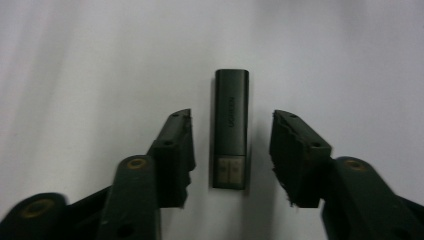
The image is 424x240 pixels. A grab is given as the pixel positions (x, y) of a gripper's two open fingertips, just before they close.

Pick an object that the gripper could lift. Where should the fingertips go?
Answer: [[192, 127], [268, 128]]

